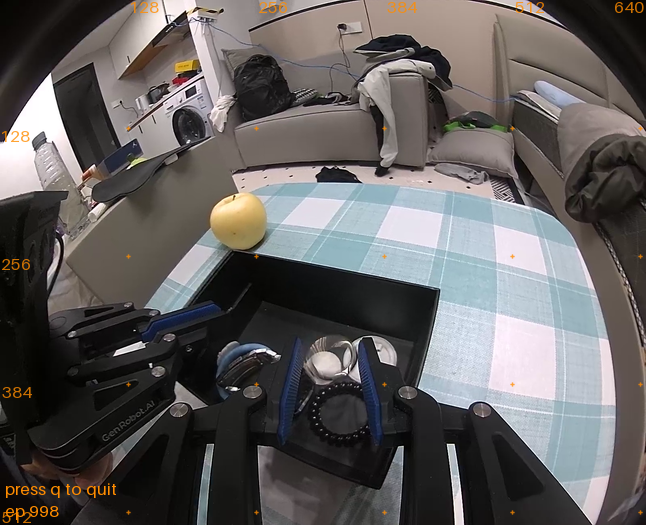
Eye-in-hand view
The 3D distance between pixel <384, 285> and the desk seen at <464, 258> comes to 0.147 m.
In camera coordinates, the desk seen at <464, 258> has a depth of 0.245 m.
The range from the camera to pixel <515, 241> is 0.248 m.
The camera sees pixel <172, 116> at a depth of 1.479 m.
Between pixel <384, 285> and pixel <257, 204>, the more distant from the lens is pixel <257, 204>.
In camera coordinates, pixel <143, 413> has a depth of 0.069 m.
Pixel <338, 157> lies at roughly 1.231 m from the camera.
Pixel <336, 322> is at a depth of 0.217 m.
